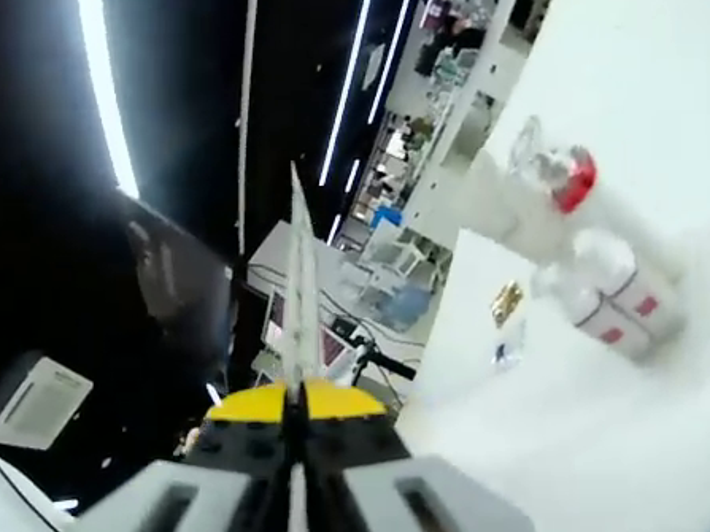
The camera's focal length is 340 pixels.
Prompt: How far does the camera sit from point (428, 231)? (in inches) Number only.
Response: 123.3

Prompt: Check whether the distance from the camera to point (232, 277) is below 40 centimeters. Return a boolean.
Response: False

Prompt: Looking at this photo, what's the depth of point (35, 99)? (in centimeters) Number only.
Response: 96.1

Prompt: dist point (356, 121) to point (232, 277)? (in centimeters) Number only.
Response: 534.5

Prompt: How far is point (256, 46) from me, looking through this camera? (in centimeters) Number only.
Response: 248.8

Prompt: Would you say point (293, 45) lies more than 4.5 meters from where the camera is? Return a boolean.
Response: False

